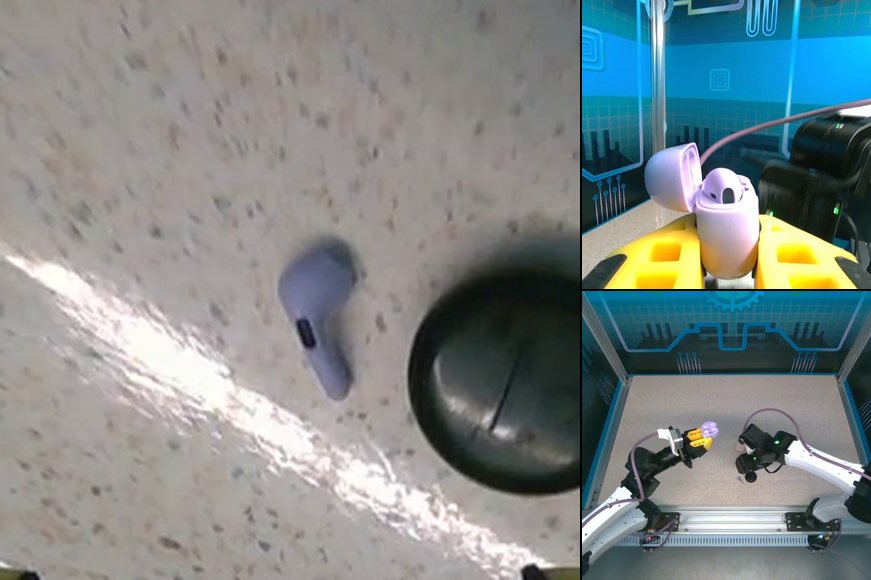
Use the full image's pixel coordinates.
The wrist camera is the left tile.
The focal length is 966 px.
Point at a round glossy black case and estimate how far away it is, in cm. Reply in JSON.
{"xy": [529, 379], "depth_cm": 19.2}
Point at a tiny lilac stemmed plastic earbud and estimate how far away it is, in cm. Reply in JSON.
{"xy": [318, 318], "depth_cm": 21.2}
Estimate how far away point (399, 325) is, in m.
0.216
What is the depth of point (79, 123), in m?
0.228
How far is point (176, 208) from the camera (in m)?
0.226
